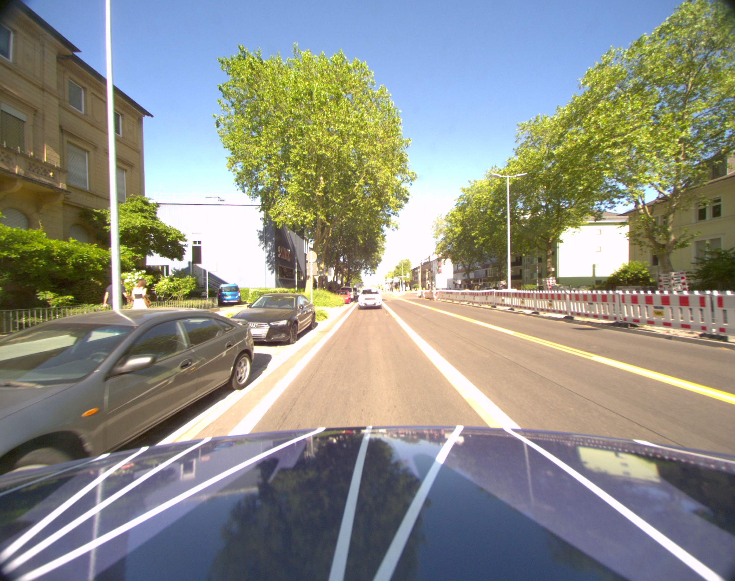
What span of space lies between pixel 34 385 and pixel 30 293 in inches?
412

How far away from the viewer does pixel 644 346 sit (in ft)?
21.8

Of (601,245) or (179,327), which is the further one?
(601,245)

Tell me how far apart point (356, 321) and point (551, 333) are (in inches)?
332

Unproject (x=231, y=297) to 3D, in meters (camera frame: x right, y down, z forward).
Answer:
(-10.98, 0.57, 21.86)

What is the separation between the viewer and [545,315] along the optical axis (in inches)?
488

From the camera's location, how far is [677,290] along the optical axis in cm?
1847

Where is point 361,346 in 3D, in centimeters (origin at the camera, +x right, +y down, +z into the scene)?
(-18, 167, 798)

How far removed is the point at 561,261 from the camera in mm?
42759

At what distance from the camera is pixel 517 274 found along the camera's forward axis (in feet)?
186

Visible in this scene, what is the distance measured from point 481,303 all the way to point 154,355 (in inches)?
748

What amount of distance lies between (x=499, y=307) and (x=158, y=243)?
19.2 m

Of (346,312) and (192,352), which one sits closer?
(192,352)

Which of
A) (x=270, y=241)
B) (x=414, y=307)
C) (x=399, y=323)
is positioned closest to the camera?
(x=399, y=323)

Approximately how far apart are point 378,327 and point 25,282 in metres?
12.2

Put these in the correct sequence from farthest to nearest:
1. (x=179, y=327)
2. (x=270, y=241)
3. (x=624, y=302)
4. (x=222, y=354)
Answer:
(x=270, y=241) > (x=624, y=302) > (x=222, y=354) > (x=179, y=327)

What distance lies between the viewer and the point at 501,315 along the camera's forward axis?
46.9ft

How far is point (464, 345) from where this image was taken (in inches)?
297

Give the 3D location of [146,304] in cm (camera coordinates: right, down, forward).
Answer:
(-719, 46, 883)

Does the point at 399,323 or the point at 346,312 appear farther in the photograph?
the point at 346,312

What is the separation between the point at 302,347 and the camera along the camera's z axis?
8.10 metres

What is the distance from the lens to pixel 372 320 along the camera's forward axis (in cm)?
1433

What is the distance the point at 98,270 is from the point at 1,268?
2.26 m
